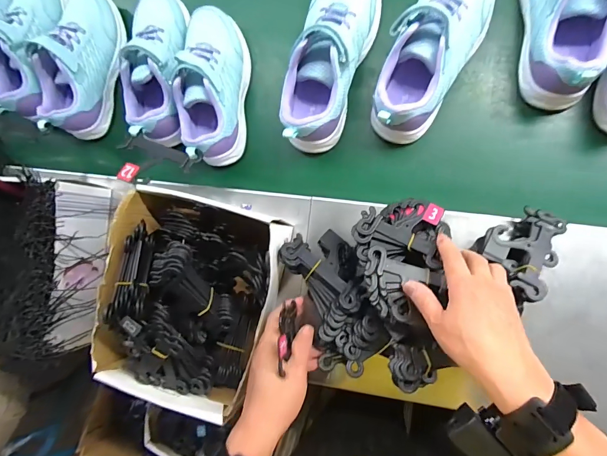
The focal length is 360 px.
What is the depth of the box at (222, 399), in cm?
41.9
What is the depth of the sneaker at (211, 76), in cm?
47.8
